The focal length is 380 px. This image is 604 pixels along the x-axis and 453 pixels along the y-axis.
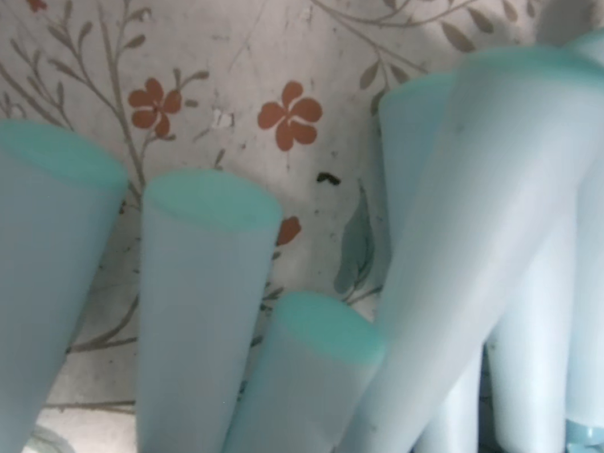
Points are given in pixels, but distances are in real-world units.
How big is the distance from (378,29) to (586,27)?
0.224ft

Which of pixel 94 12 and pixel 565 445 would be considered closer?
pixel 94 12

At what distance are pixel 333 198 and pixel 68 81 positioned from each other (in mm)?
74

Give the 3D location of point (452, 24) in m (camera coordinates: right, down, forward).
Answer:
(0.040, -0.052, 0.119)

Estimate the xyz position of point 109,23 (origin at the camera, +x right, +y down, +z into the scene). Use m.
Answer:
(-0.046, -0.045, 0.089)

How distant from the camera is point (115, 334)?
3.92 inches

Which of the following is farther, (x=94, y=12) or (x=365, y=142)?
(x=365, y=142)

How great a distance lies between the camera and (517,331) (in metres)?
0.101

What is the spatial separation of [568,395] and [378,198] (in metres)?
0.076

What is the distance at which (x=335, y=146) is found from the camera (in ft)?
0.371

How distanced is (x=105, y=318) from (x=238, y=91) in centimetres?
6.7

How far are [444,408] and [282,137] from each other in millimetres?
84

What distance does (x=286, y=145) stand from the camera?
108 millimetres

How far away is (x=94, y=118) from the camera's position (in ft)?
0.297

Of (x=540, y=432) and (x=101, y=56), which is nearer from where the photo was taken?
(x=101, y=56)

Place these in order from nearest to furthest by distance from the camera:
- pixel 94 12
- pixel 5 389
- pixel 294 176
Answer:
pixel 5 389 < pixel 94 12 < pixel 294 176

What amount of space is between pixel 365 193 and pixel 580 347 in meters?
0.072

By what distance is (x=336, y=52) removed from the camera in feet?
0.357

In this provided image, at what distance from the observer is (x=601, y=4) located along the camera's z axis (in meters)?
0.134

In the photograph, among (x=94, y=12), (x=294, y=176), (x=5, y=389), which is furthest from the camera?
(x=294, y=176)

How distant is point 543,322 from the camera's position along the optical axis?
0.099 metres

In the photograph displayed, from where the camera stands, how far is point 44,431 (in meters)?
0.097

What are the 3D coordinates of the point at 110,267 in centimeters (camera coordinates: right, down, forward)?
(-5.2, 1.0, 9.7)
